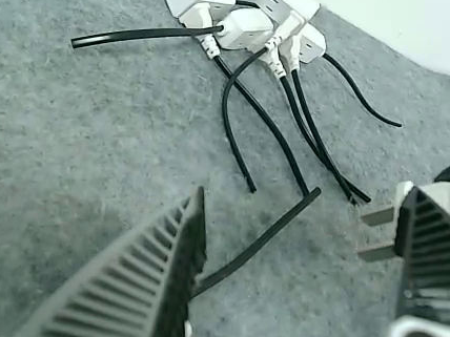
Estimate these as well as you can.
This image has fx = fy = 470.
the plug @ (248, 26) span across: 0.03 meters.
